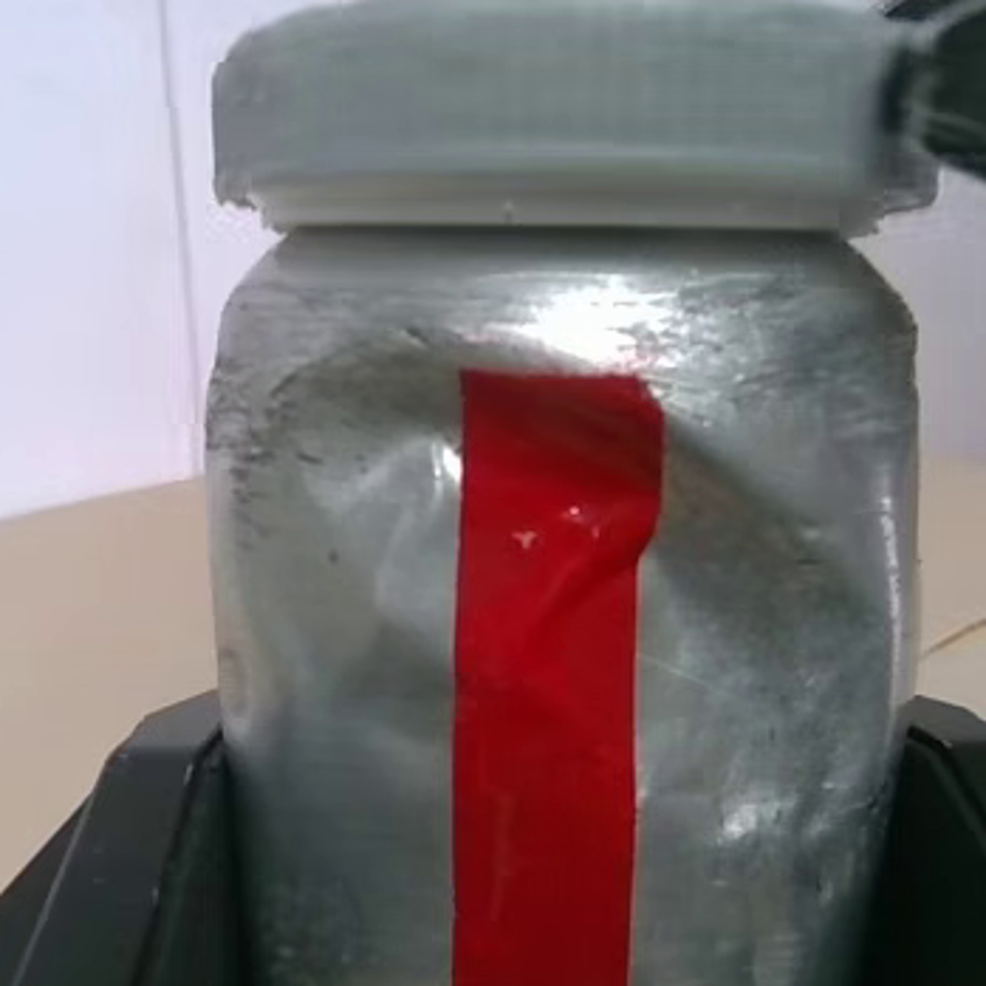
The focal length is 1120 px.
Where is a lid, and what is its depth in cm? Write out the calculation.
Pixel: (509, 105)
Opposite edges: (215, 107), (899, 110)
Size in the image = sqrt((899 - 215)^2 + (110 - 107)^2) = 684 px
True size: about 4.0 cm
Depth = focal length * true size / size in the image = 1120 * 4.0 / 684 = 6.5 cm
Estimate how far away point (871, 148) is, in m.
0.063
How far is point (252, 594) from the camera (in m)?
0.073
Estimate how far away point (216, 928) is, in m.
0.075
